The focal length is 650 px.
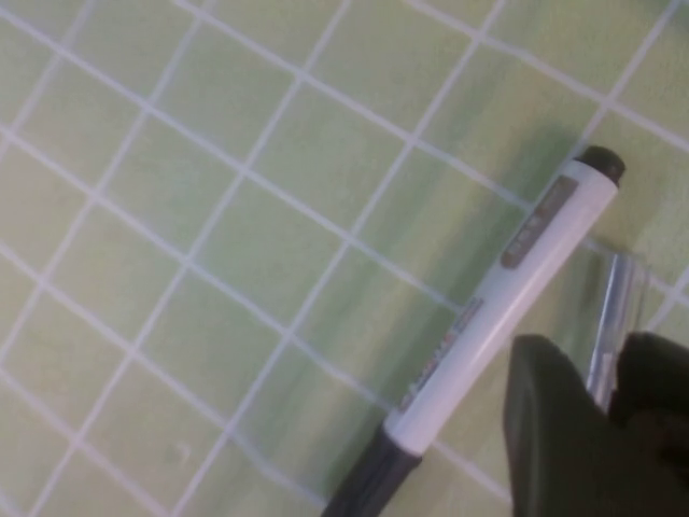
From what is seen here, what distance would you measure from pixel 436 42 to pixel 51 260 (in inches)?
6.75

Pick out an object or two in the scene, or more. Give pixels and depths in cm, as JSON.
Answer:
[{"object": "black cap", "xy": [373, 471], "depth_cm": 20.9}]

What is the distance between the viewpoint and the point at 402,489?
0.22 meters

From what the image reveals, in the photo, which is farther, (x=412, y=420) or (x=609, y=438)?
(x=412, y=420)

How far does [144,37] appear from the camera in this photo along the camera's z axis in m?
0.26

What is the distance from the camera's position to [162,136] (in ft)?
0.84

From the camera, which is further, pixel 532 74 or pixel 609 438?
pixel 532 74

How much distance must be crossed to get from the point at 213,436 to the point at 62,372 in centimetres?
6.8

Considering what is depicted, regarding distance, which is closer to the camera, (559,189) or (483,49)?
(559,189)

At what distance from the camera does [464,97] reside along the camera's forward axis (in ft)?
0.74

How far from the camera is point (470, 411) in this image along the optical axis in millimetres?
214

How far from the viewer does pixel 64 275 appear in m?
0.26

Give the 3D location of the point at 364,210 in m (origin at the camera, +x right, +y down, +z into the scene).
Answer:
(0.010, -0.020, 0.230)

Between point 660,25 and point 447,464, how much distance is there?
15.7 cm

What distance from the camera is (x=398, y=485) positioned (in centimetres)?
20.9

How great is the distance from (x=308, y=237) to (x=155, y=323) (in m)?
0.07

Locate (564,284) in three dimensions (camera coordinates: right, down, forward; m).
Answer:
(0.073, 0.006, 0.210)

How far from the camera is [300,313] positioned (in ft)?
0.76
